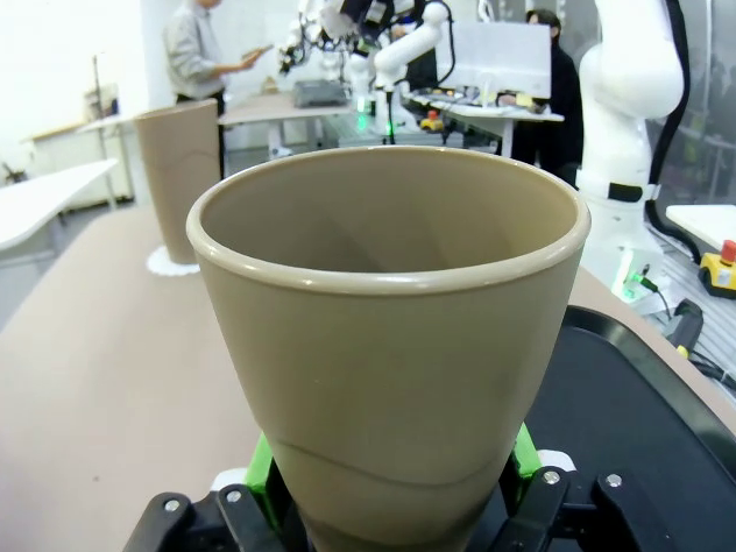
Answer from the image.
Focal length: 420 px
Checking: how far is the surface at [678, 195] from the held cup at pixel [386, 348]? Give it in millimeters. 3724 millimeters
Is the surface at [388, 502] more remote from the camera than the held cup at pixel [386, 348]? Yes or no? Yes
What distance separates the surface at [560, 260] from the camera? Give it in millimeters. 60 millimeters
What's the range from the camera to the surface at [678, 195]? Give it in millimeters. 2736 millimeters
